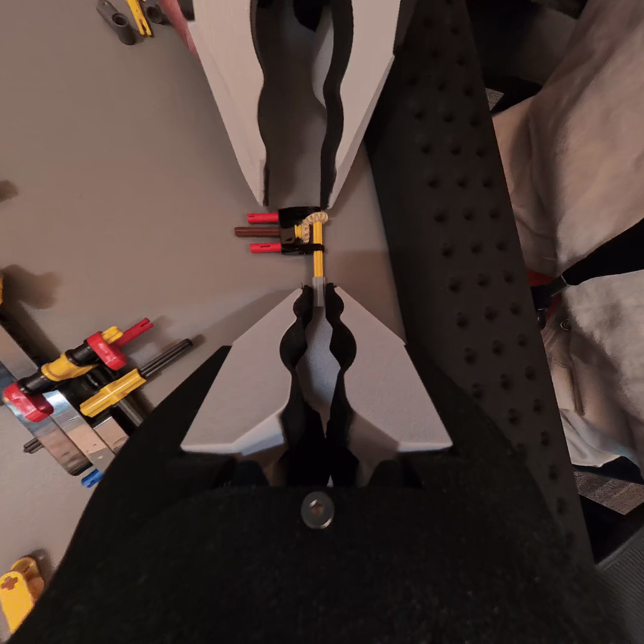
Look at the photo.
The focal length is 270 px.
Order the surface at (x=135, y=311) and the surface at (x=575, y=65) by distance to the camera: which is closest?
surface at (x=135, y=311)
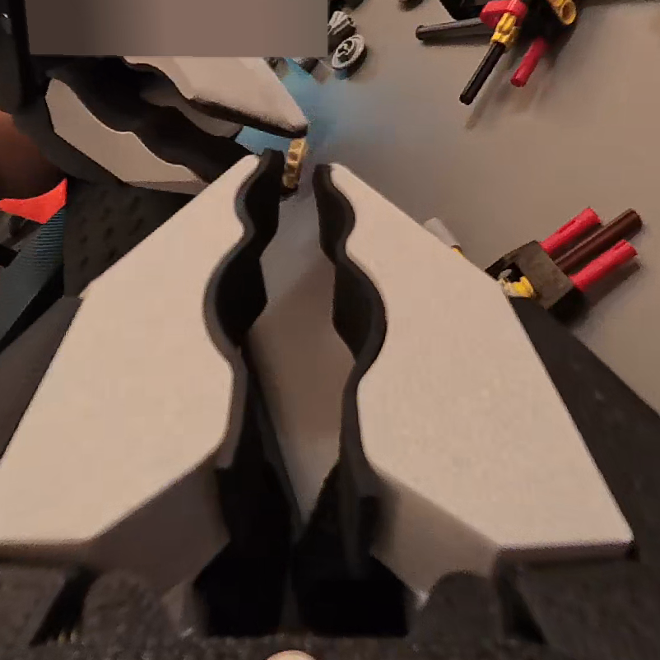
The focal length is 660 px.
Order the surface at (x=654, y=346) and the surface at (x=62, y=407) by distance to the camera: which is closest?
surface at (x=62, y=407)
